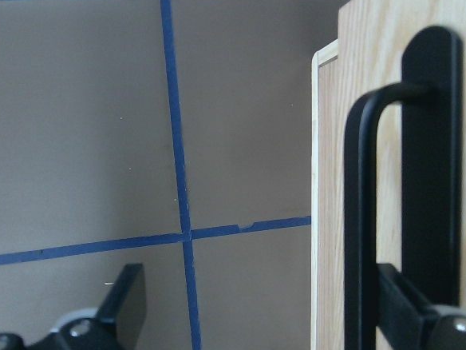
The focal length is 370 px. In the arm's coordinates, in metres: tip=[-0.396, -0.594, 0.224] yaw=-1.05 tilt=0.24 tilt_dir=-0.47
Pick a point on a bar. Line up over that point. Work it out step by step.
Bar: pixel (358, 233)
Where the gripper would land: (202, 206)
Error right in the image ≈ 0.032 m
Error up in the image ≈ 0.022 m (as if seen from straight overhead; perspective puts the point's pixel below the landing spot)
Image right, in the arm's axes = (cos(yaw), sin(yaw)) = (cos(-1.05), sin(-1.05)) = (0.498, -0.867)
Image up, in the arm's axes = (-sin(yaw), cos(yaw)) = (0.867, 0.498)
Move = error right · image right + error up · image up = 0.032 · (0.498, -0.867) + 0.022 · (0.867, 0.498) = (0.035, -0.017) m
New position = tip + move = (-0.396, -0.594) + (0.035, -0.017) = (-0.361, -0.611) m
Distance to move = √(0.035² + (-0.017)²) = 0.039 m
Already lined up (within 0.02 m)? 0.039 ≥ 0.02, so no
